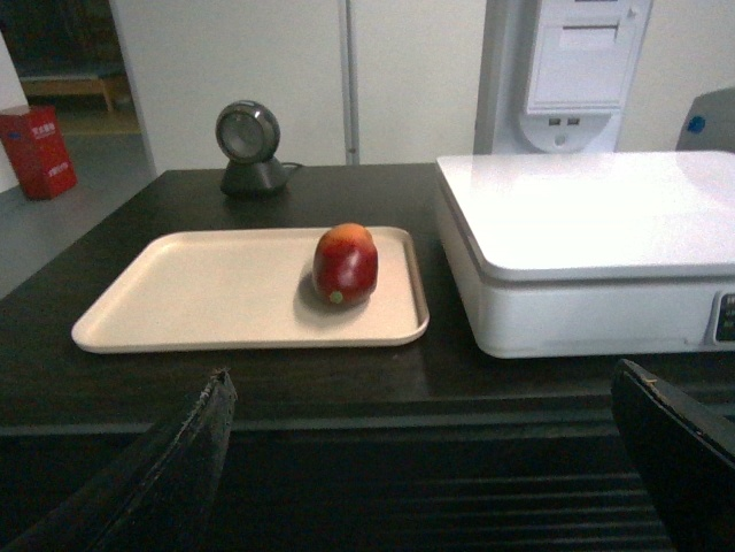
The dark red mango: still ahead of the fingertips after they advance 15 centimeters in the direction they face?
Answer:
yes
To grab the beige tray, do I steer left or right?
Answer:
left
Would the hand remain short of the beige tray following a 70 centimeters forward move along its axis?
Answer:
no
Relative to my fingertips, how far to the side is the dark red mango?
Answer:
3.5 centimeters left
